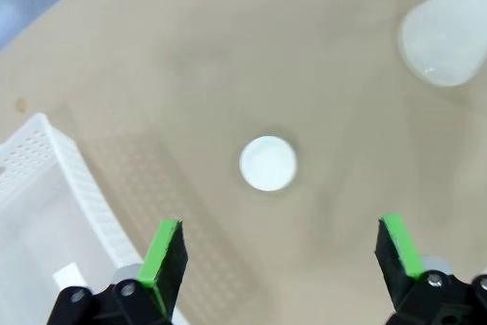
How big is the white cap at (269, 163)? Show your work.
Physical size ≈ 5.7 cm
Edges: (239, 163), (297, 163)
Apparent size = 297 − 239 = 58 px
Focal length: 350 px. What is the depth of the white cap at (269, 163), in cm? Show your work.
Depth = focal length × physical size / apparent size = 350 × 5.7 / 58 = 34.4 cm
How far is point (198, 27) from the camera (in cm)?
37.7
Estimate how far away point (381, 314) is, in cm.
32.4
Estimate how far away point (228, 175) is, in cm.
34.6
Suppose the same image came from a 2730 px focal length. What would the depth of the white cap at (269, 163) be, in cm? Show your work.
Depth = focal length × physical size / apparent size = 2730 × 5.7 / 58 = 268.3 cm
